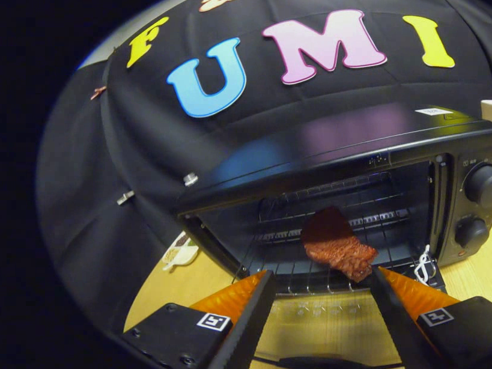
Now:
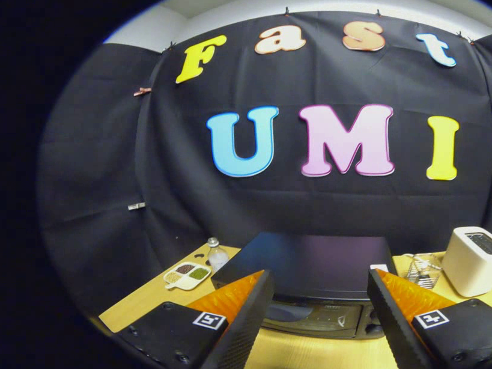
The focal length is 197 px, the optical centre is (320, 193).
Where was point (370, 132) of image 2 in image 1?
[347, 31]
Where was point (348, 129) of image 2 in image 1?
[321, 32]
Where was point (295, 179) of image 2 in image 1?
[279, 94]
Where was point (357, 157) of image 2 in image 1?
[340, 53]
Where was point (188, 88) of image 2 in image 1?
[141, 65]
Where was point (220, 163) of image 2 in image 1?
[191, 110]
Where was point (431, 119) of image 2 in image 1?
[405, 18]
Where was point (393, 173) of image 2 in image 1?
[387, 62]
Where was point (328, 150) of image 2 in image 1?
[306, 54]
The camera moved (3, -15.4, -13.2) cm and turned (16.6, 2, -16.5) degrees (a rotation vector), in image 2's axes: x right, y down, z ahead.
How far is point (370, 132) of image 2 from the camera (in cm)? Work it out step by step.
Same point in image 1: (347, 31)
Lens distortion: too large to triangulate
Estimated depth: about 71.6 cm
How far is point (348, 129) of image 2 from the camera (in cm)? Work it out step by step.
Same point in image 1: (321, 32)
Lens distortion: too large to triangulate
Estimated depth: about 72.0 cm
